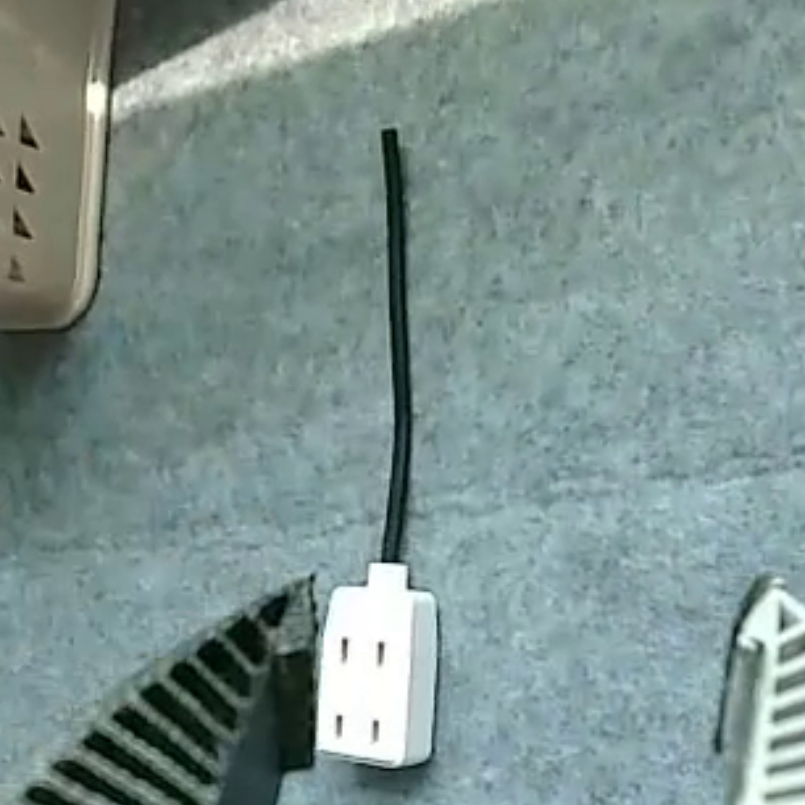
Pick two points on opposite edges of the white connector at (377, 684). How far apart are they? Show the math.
Real span ≈ 5.5 cm
Edges: (374, 763), (382, 564)
Apparent span = √((382 - 374)² + (763 - 564)²) = 199 px
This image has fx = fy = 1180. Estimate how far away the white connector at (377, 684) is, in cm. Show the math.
Depth = focal length × real span / apparent span = 1180 × 5.5 / 199 = 32.6 cm
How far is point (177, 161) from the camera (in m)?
0.40
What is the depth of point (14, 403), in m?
0.43
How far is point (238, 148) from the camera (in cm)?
39.1
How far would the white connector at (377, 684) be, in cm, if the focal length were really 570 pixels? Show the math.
Depth = focal length × real span / apparent span = 570 × 5.5 / 199 = 15.8 cm
